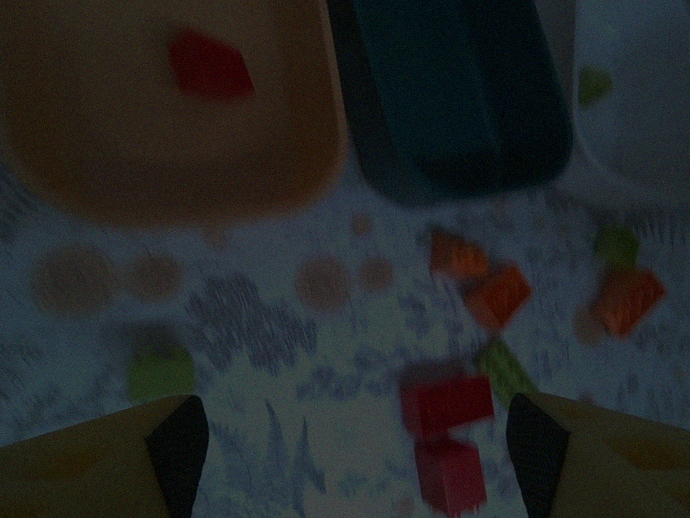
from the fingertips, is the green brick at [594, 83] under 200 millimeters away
no
